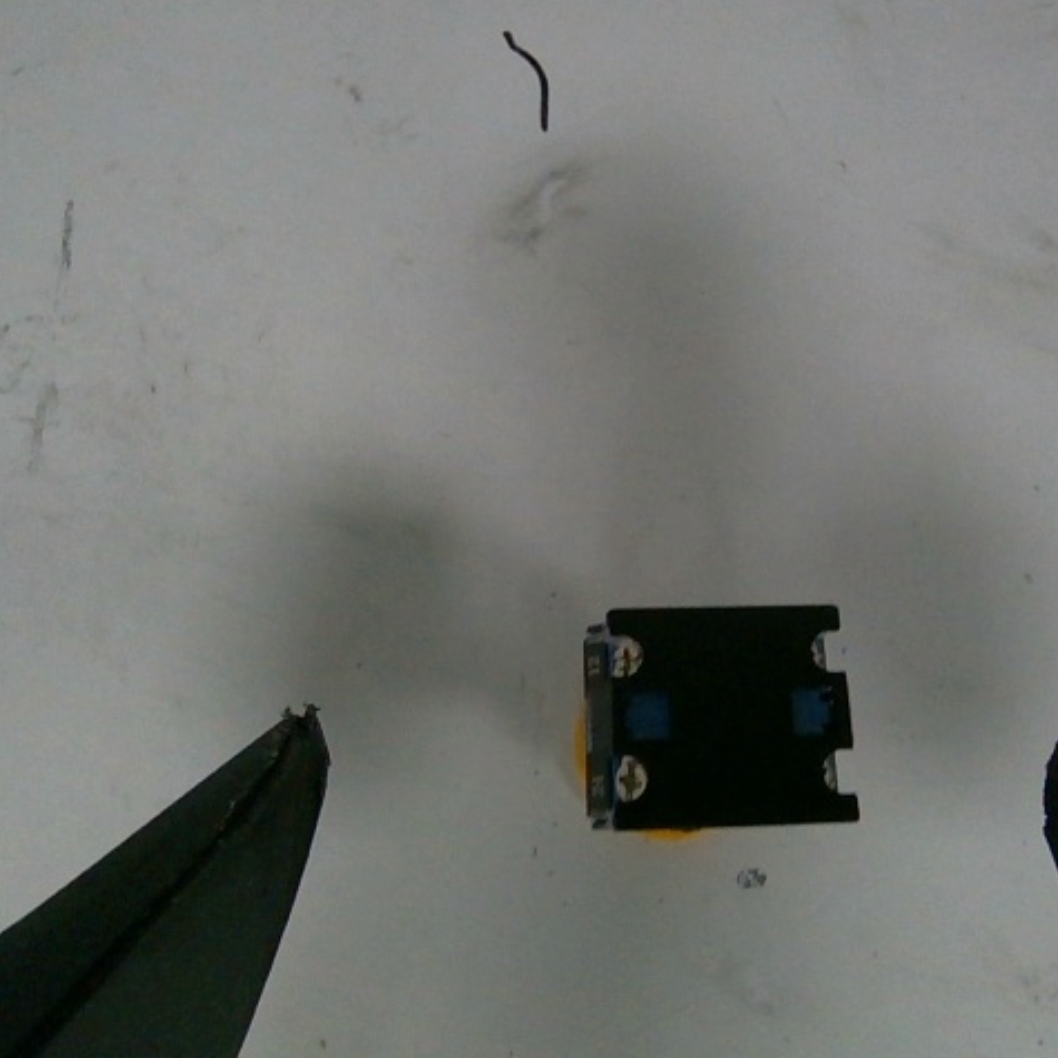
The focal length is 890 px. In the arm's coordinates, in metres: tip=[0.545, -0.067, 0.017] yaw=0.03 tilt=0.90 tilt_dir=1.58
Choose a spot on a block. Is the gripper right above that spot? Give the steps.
Block: pixel (722, 720)
Where the gripper would land: (654, 743)
Offset right in the image ≈ 0.009 m
Offset up in the image ≈ 0.004 m
Image right, in the arm's axes = (cos(yaw), sin(yaw)) = (cos(0.03), sin(0.03)) = (1.000, 0.030)
Image up, in the arm's axes = (-sin(yaw), cos(yaw)) = (-0.030, 1.000)
Move = offset right · image right + offset up · image up = 0.009 · (1.000, 0.030) + 0.004 · (-0.030, 1.000) = (0.009, 0.004) m
New position = tip + move = (0.545, -0.067) + (0.009, 0.004) = (0.554, -0.063) m
Distance to move = √(0.009² + 0.004²) = 0.010 m
Lined up (within 0.02 m)? 0.010 < 0.02, so yes
